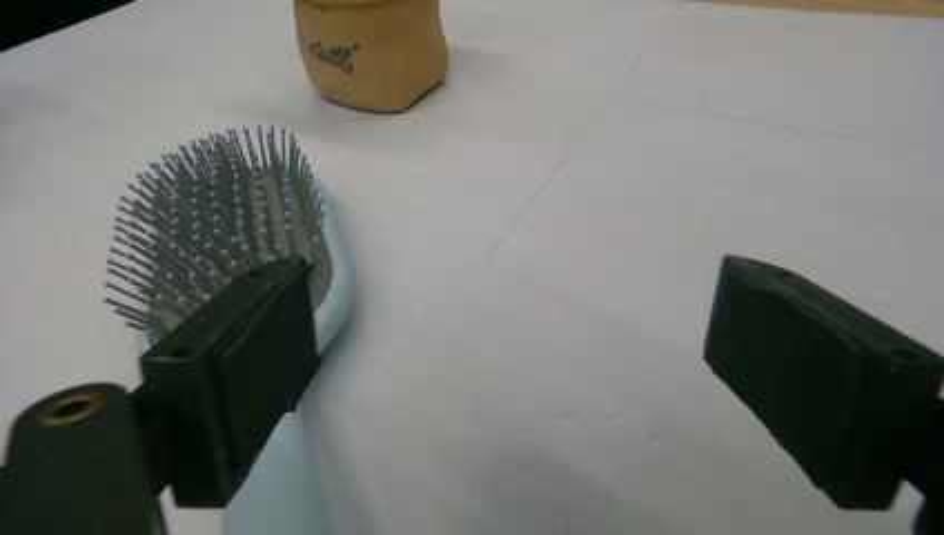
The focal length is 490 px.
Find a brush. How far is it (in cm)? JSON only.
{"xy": [223, 210], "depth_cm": 17.4}
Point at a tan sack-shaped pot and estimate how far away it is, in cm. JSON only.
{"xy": [372, 41], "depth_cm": 24.4}
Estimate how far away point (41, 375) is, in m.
0.169
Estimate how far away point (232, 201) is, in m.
0.176
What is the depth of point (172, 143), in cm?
27.6
